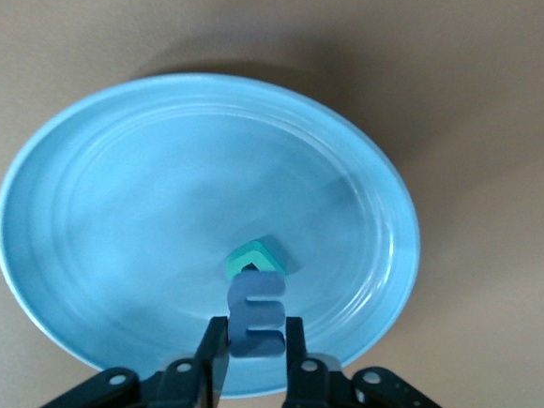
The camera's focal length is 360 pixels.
Depth-wise, which is further back, the point at column 107, row 95 or the point at column 106, row 146? -> Probably the point at column 106, row 146.
Which object lies further away from the lens, the point at column 288, row 294 or the point at column 315, row 204? -> My answer is the point at column 288, row 294.
Tell me how far into the scene the point at column 349, row 326 sits, measured from the camera. -> 209 mm from the camera.
Work out how far the point at column 480, row 120 is from the camera's viewpoint. -> It's roughly 164 mm from the lens.
Camera distance of the point at column 46, row 200? -> I'd estimate 167 mm.
